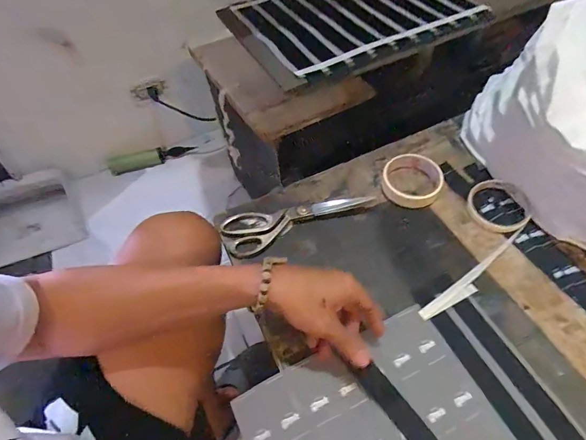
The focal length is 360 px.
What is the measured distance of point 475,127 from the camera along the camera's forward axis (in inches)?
23.53

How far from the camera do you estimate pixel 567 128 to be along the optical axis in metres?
0.429

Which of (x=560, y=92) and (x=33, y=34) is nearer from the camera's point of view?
(x=560, y=92)

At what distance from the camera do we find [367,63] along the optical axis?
520 mm

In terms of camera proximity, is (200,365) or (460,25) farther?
(460,25)

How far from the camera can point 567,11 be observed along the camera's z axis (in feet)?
1.452

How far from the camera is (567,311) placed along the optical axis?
1.482ft

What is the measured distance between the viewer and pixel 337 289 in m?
0.359

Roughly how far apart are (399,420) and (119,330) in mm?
306

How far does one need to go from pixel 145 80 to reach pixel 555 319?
40.78 inches

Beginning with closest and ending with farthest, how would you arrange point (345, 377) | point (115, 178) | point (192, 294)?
point (192, 294), point (345, 377), point (115, 178)

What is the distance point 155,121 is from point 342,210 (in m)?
0.828

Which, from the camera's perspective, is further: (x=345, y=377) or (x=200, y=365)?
(x=200, y=365)

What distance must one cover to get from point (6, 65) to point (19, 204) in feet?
1.298

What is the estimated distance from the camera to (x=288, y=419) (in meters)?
0.385

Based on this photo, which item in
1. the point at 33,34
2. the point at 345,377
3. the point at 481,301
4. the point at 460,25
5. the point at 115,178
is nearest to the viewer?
the point at 345,377

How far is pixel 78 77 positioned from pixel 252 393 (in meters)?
0.991

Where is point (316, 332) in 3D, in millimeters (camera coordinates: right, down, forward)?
(23, 114, 361)

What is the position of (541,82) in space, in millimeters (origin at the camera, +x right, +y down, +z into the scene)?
(318, -176, 460)

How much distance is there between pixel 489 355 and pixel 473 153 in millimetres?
326

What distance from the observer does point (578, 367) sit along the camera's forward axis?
40.9 centimetres

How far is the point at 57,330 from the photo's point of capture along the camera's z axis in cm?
33.7

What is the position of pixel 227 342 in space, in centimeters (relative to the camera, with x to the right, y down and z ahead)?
(-15.1, 28.4, 83.0)
